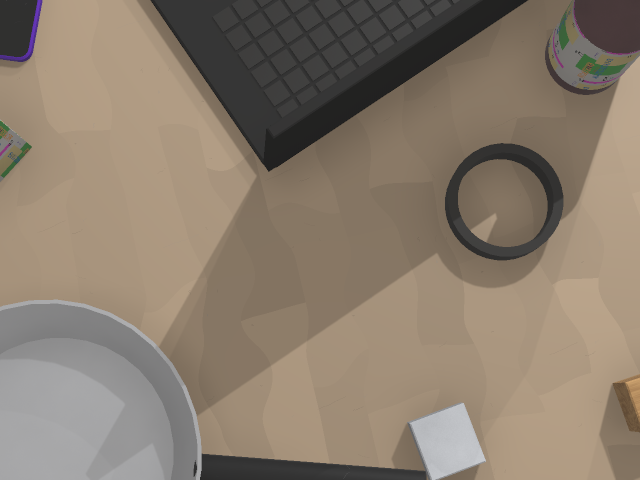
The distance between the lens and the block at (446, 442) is 0.815 metres.
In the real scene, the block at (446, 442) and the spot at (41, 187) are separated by 0.385 metres, point to point.
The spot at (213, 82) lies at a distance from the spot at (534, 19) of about 0.273 metres.
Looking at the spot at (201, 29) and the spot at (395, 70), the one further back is the spot at (201, 29).
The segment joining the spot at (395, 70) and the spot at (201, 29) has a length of 0.211 metres.
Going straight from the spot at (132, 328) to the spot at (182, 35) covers 0.247 metres.
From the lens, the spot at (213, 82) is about 0.874 metres away.
